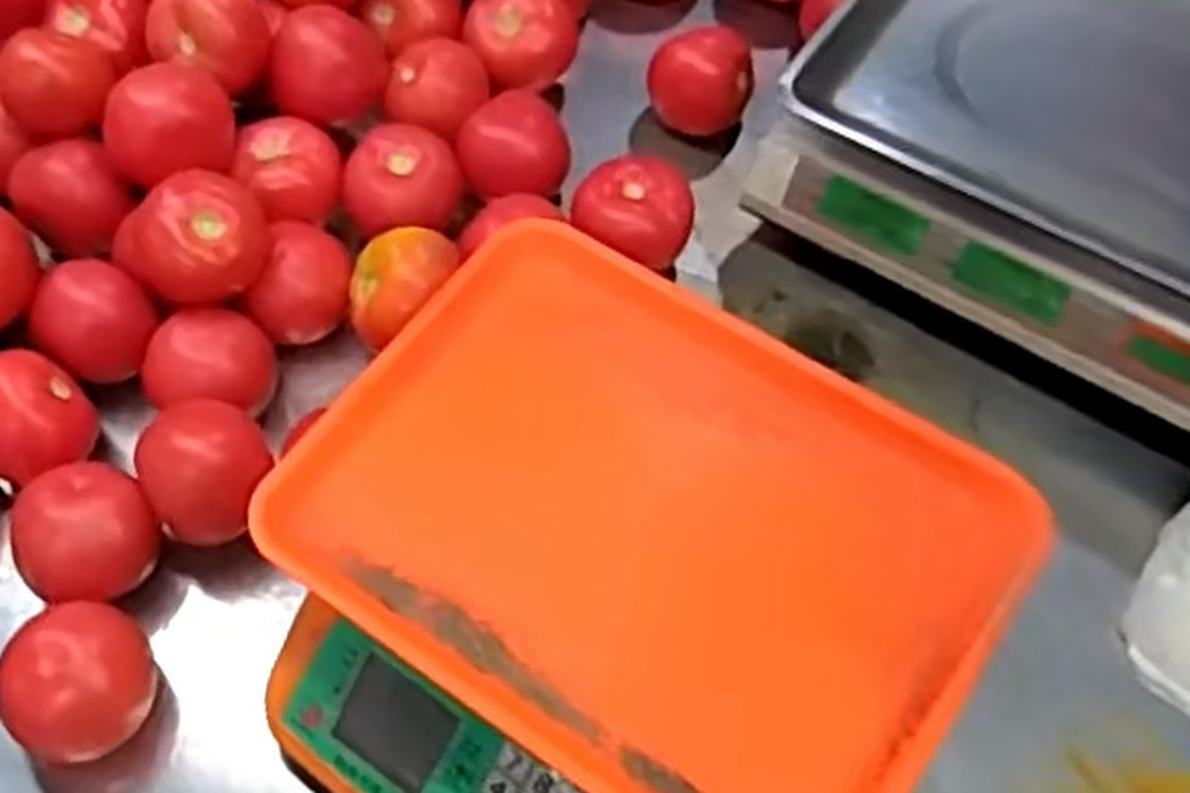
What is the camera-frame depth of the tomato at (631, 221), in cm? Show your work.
Opposite edges: (582, 177), (692, 235)
True span across the line of sight ~ 7.6 cm
Span in the image = sqrt((692 - 582)**2 + (235 - 177)**2) = 124 px
Focal length ~ 1290 px
Distance from the camera = focal length * true span / span in the image = 1290 * 7.6 / 124 = 79.1 cm
